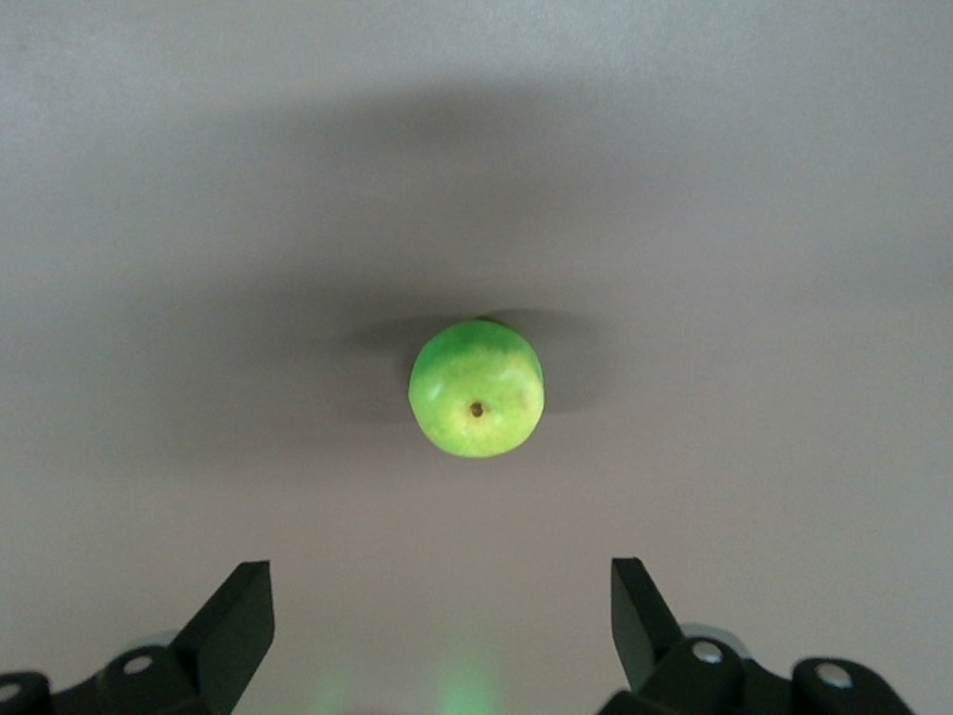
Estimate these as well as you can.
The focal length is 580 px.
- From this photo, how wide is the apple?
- roughly 77 millimetres
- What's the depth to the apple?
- Somewhere near 328 millimetres.
